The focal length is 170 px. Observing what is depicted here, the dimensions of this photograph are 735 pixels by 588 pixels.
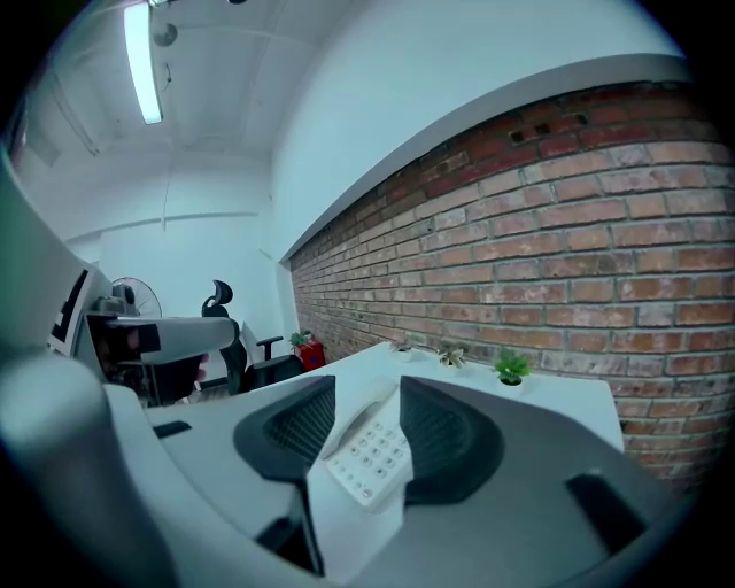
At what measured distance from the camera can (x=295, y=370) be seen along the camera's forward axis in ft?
3.754

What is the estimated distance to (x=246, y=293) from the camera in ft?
5.971

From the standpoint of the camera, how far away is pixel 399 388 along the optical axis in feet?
1.030

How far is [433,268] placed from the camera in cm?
55.4

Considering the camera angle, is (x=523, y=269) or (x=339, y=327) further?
(x=339, y=327)

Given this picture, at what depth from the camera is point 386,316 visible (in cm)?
76.8

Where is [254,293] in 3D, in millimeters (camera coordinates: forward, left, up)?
(1875, 1351, -42)

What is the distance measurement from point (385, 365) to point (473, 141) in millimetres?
750

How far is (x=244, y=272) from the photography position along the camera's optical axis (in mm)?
1817

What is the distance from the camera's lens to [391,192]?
2.127ft

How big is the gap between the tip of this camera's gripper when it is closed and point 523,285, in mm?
468

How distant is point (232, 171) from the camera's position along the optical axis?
1.686 metres

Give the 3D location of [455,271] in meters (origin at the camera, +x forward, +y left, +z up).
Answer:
(0.493, -0.269, 0.056)

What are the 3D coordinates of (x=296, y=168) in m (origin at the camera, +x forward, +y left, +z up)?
(1.108, 0.531, 0.926)

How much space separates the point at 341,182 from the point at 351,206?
8.23 inches

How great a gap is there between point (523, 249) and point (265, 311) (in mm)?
2306

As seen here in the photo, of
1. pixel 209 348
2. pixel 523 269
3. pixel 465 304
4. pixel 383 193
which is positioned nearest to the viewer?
pixel 209 348

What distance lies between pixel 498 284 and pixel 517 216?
0.181 metres

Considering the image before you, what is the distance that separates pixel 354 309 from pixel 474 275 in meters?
0.670

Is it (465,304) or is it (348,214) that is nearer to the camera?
(465,304)

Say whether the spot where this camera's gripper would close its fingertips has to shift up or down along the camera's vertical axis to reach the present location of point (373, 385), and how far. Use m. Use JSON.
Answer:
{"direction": "down", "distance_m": 0.137}

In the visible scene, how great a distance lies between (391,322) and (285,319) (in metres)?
1.709

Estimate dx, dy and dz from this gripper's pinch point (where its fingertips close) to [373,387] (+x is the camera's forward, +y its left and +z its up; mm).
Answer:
(206, -21, -138)

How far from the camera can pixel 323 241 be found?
47.25 inches

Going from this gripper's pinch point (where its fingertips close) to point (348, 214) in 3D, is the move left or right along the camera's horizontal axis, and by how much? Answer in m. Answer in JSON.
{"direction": "left", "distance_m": 0.094}

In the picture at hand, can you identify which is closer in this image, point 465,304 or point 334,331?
point 465,304

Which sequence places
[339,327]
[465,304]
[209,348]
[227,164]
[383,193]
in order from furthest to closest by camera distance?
1. [227,164]
2. [339,327]
3. [383,193]
4. [465,304]
5. [209,348]
